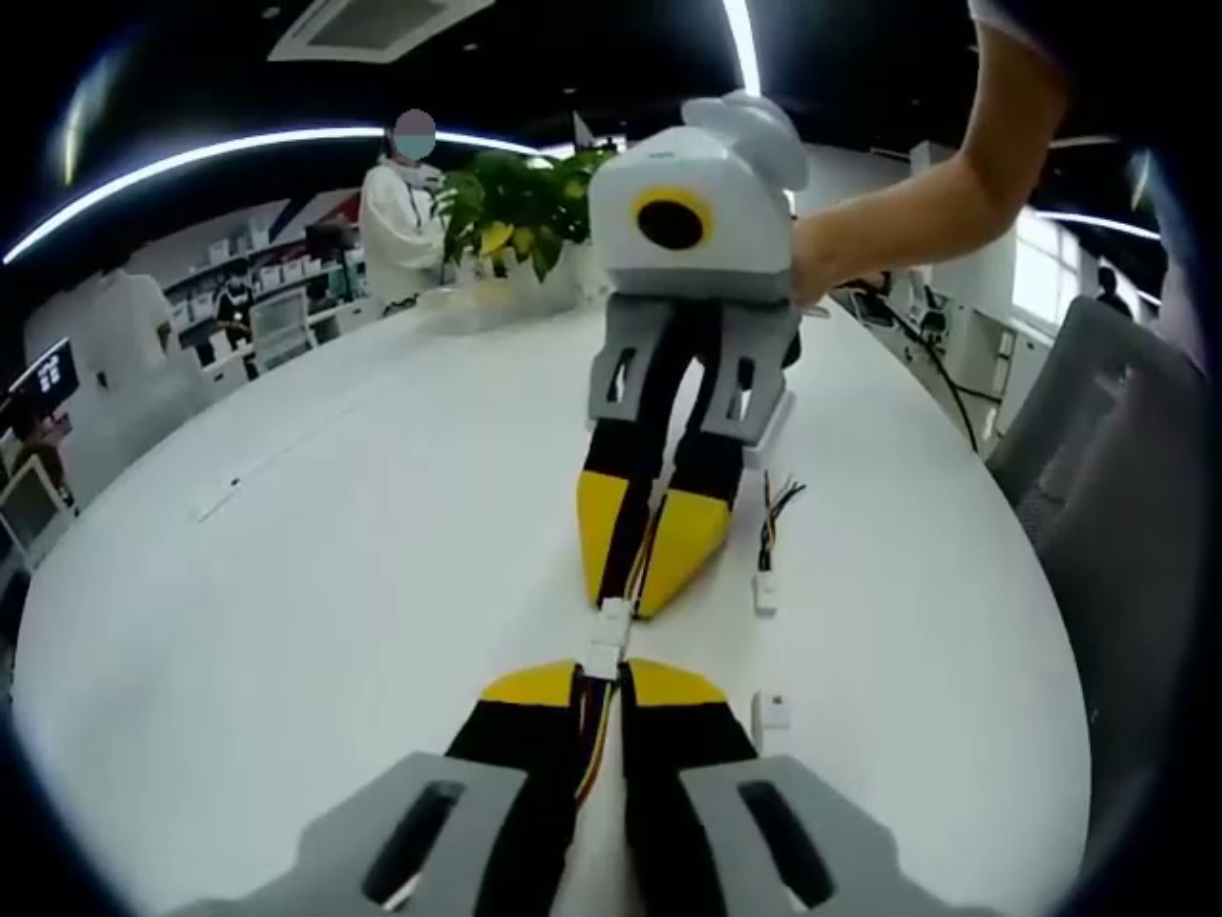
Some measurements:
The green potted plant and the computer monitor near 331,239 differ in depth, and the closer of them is the green potted plant.
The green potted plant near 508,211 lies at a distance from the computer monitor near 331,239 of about 416 cm.
